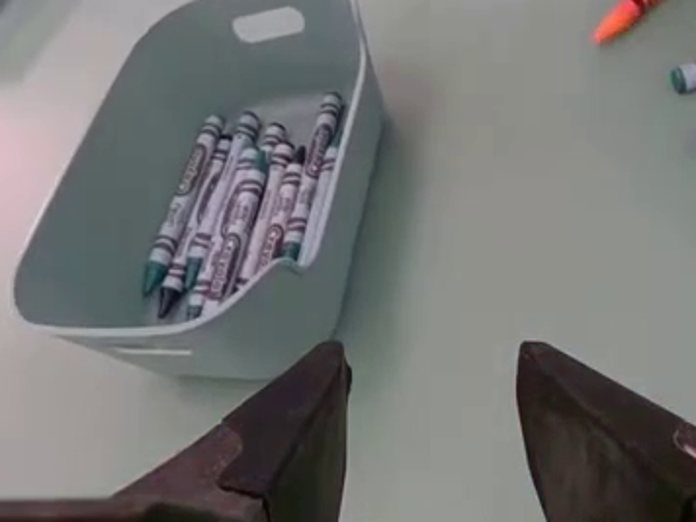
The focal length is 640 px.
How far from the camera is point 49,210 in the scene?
0.732 ft

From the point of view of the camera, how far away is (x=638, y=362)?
0.175 m

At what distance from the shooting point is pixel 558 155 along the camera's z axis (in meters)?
0.227

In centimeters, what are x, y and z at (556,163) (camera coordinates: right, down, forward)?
(7.6, -3.5, 22.6)

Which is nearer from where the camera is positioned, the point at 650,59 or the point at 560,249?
the point at 560,249

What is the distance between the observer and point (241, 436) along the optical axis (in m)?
0.072

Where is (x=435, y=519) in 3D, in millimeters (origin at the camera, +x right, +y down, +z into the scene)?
(24, 71, 173)

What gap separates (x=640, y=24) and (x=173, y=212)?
0.206 meters

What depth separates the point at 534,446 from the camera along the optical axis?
94mm

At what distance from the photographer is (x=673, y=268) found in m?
0.187

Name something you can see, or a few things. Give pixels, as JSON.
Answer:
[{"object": "clear-grey tray", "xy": [208, 180]}]

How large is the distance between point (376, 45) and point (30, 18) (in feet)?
1.125

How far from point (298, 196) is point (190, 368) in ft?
0.258

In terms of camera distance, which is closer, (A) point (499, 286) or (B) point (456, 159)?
(A) point (499, 286)

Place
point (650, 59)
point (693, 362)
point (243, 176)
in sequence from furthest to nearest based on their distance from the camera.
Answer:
point (243, 176)
point (650, 59)
point (693, 362)

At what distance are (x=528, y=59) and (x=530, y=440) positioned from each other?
204 mm

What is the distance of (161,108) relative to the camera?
0.274 m

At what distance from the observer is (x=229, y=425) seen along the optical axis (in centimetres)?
7.5
